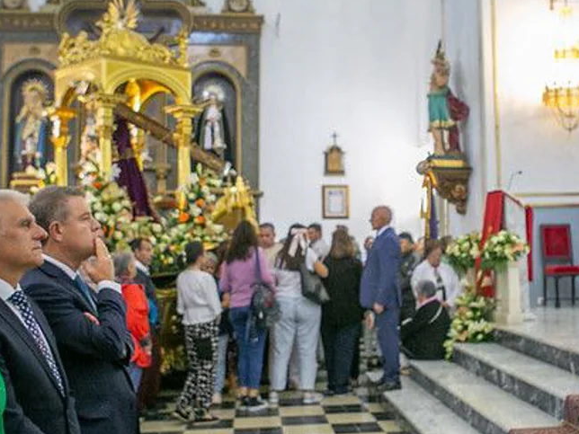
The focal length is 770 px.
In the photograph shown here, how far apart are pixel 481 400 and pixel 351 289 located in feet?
7.55

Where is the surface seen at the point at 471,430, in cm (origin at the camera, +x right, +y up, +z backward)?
(129, -151, -543)

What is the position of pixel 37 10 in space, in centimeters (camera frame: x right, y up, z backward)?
(-436, 360, -1371)

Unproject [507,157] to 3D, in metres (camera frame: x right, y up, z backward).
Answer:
(2.91, 0.79, -10.11)

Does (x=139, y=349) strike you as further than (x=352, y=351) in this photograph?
No

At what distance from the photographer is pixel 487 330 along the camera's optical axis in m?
7.54

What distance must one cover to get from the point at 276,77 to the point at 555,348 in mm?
9297

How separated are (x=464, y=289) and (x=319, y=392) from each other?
195 centimetres

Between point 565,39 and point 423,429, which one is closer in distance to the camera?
point 423,429

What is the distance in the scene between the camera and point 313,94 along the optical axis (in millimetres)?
14108

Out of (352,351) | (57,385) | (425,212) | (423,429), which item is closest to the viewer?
(57,385)

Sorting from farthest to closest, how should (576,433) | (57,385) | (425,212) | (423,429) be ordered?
(425,212) > (423,429) > (576,433) > (57,385)

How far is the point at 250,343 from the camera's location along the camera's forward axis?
729 cm

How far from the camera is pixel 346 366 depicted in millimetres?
7981

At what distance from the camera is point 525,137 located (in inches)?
399

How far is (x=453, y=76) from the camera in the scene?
1163 centimetres

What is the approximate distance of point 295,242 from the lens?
7737 mm

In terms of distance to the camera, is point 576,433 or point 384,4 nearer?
point 576,433

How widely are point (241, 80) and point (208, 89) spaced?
62 cm

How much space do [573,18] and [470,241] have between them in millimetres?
4236

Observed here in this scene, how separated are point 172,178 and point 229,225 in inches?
176

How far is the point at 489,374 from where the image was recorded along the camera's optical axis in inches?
251

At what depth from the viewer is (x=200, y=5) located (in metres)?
14.0
